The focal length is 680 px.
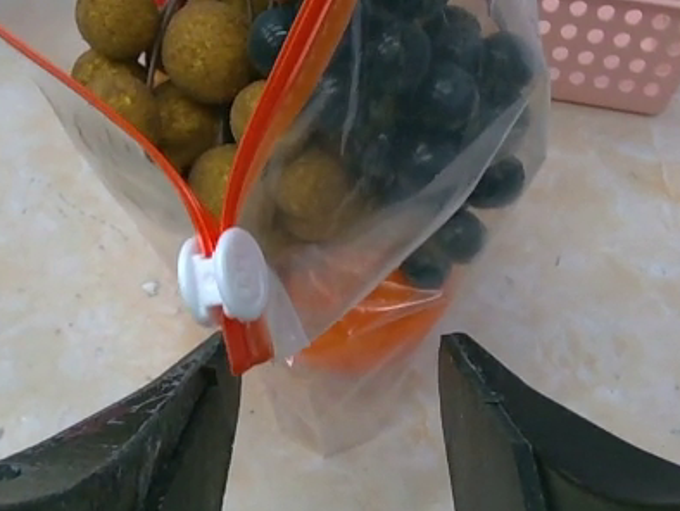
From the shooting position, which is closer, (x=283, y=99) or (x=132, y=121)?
(x=283, y=99)

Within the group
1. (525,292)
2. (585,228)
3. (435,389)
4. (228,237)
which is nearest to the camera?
(228,237)

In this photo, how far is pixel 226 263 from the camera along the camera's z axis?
110 millimetres

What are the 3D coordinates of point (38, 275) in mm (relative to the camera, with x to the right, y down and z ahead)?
(-146, 10, 331)

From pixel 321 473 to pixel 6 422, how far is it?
5.37 inches

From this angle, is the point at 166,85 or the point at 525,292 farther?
the point at 525,292

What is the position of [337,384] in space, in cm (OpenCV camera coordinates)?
(-0.1, 5.8, 30.4)

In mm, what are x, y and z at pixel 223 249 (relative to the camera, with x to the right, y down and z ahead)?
(-19, -1, 111)

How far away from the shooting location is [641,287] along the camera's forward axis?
0.343 m

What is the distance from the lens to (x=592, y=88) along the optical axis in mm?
401

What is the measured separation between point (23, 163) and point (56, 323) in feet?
0.345

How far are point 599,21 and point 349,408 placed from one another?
243 mm

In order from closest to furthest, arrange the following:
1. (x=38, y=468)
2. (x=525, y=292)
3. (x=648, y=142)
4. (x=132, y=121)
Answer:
(x=38, y=468), (x=132, y=121), (x=525, y=292), (x=648, y=142)

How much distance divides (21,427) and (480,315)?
213 millimetres

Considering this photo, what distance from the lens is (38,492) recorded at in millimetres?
69

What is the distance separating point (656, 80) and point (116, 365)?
1.089ft

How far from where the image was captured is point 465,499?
115mm

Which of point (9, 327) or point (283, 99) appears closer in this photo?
point (283, 99)

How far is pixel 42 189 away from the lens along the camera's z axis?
0.360m

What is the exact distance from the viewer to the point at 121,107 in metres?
0.176

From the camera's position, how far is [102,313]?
32.1 cm

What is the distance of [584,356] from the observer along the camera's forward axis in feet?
1.047

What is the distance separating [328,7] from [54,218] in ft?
0.922
